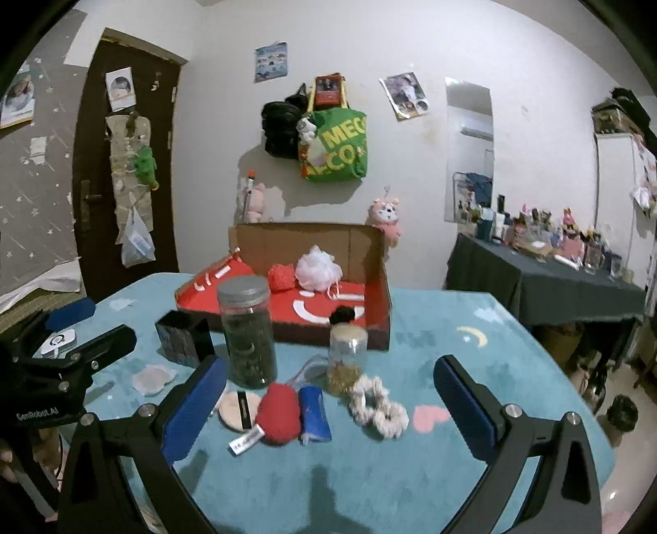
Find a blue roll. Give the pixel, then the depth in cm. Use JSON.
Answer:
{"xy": [314, 415], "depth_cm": 22.8}

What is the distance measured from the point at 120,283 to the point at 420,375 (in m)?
1.520

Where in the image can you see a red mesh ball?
(281, 276)

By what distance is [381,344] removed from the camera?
1.152 feet

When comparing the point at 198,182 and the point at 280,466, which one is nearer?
the point at 280,466

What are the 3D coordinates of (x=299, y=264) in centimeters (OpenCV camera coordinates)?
(-6.4, -4.5, 54.4)

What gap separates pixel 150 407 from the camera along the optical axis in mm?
60

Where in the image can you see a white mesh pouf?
(318, 267)

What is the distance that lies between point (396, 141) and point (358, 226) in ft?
3.022

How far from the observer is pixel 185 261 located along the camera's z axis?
160.2 centimetres

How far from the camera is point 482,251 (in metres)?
0.957

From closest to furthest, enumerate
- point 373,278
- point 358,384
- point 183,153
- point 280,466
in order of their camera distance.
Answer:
point 280,466
point 358,384
point 373,278
point 183,153

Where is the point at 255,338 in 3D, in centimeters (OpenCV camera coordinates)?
(-7.8, 5.7, 25.5)

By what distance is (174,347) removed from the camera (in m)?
0.291

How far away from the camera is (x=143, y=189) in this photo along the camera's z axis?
1.114 m

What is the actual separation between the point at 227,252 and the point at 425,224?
121.7 centimetres

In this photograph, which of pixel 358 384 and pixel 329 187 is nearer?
pixel 358 384

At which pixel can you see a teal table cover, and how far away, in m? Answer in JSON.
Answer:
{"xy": [411, 485], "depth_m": 0.161}

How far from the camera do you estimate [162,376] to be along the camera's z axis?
0.263 meters

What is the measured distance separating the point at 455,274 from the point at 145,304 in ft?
4.493

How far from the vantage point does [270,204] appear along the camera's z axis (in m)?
1.373
